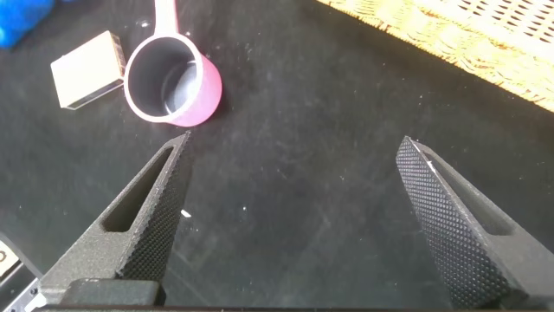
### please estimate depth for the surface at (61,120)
Maybe 37.0 centimetres.

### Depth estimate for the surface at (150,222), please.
Depth: 8.3 centimetres.

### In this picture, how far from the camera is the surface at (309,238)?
Estimated at 28.0 centimetres.

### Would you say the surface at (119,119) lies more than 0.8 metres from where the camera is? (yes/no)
No.

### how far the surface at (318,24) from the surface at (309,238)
Roughly 21.8 centimetres in a straight line.

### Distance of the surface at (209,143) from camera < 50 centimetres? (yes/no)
Yes.

